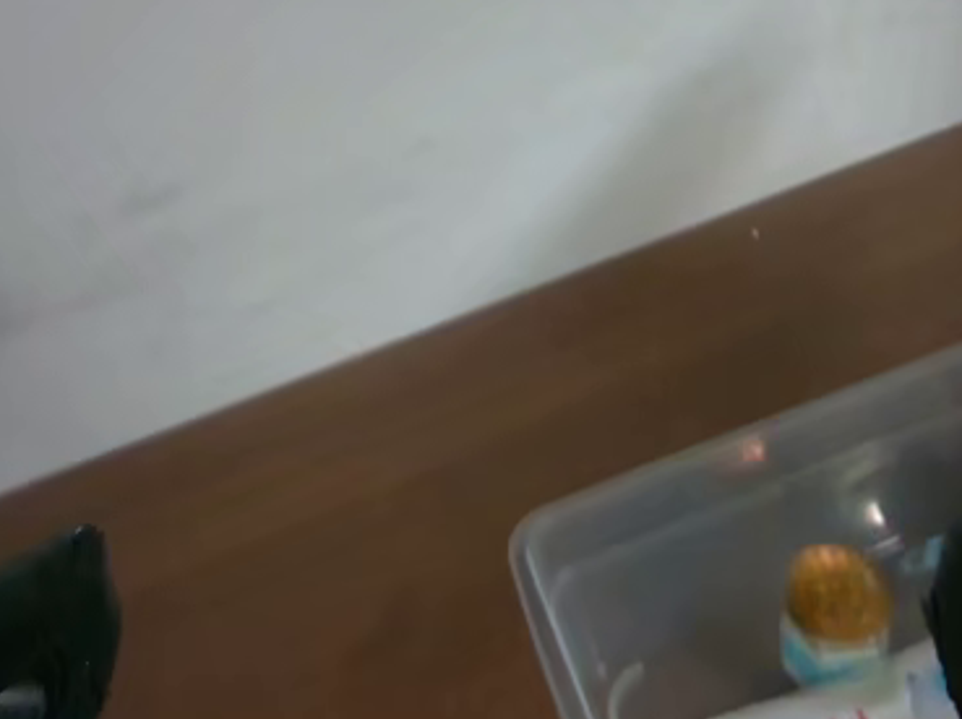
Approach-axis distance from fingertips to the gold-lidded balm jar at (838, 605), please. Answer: Approximately 16.5 cm.
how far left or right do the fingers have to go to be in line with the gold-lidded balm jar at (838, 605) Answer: 11.9 cm to the right.
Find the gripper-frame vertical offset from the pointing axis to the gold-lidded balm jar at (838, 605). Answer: 19.0 cm down.
